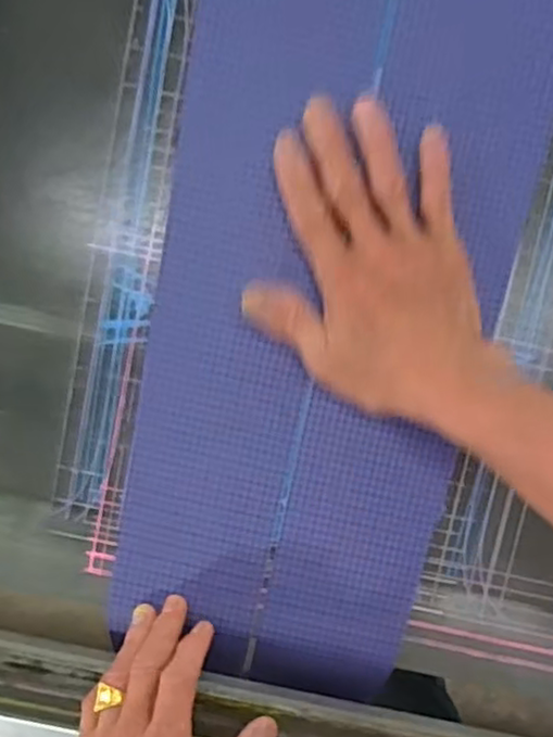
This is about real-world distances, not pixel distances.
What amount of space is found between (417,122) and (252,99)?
91mm

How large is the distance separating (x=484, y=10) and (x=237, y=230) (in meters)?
0.175

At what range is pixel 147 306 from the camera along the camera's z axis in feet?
1.455

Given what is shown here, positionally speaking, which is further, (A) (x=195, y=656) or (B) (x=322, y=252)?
(B) (x=322, y=252)

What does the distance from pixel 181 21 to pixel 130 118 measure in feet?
0.186

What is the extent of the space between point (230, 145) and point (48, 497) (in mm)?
224

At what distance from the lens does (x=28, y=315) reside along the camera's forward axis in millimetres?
454

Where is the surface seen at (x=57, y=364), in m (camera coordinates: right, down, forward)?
(-0.129, 0.003, 0.452)

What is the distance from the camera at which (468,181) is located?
448mm

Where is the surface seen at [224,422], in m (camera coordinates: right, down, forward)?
(-0.030, 0.036, 0.438)

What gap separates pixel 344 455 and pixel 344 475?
1.2 cm

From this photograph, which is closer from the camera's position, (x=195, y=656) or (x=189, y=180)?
(x=195, y=656)

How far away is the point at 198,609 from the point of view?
42.5 cm

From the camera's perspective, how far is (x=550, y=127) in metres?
0.452

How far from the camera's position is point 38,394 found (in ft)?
1.482

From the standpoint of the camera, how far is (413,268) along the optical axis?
0.411 metres

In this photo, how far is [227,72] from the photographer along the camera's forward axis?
1.492 ft

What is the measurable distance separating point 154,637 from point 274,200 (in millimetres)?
254

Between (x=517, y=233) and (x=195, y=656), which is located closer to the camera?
(x=195, y=656)

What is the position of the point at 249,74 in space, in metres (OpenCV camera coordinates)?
(-0.014, -0.150, 0.455)

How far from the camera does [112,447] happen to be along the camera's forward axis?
0.435 meters
